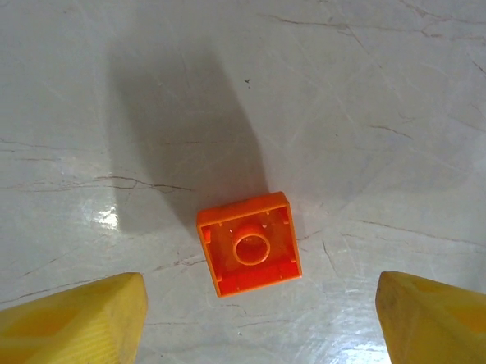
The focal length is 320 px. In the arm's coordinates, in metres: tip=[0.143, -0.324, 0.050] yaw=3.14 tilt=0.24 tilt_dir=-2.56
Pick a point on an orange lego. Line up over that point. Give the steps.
Orange lego: pixel (249, 244)
Spot straight below the gripper: (247, 250)
Offset right in the image ≈ 0.001 m
Offset up in the image ≈ 0.000 m
Image right, in the arm's axes = (cos(yaw), sin(yaw)) = (cos(3.14), sin(3.14)) = (-1.000, 0.002)
Image up, in the arm's axes = (-sin(yaw), cos(yaw)) = (-0.002, -1.000)
Move = offset right · image right + offset up · image up = 0.001 · (-1.000, 0.002) + 0.000 · (-0.002, -1.000) = (-0.001, 0.000) m
New position = tip + move = (0.143, -0.324) + (-0.001, 0.000) = (0.142, -0.324) m
Distance to move = √((-0.001)² + 0.000²) = 0.001 m
Lined up to begin with (within 0.02 m)? 0.001 < 0.02, so yes
